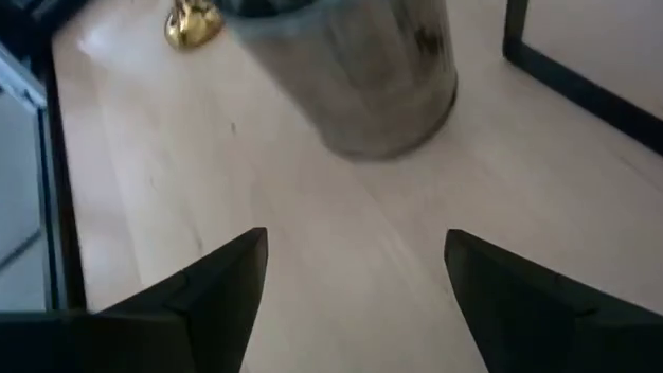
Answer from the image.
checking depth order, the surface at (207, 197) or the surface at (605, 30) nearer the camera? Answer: The surface at (605, 30)
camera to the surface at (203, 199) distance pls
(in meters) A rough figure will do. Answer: 0.20 metres
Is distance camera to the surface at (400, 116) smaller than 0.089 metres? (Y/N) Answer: N
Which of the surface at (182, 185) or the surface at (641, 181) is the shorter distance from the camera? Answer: The surface at (641, 181)
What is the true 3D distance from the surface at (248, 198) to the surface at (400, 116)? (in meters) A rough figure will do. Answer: 0.09 metres
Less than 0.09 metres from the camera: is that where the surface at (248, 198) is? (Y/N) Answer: N
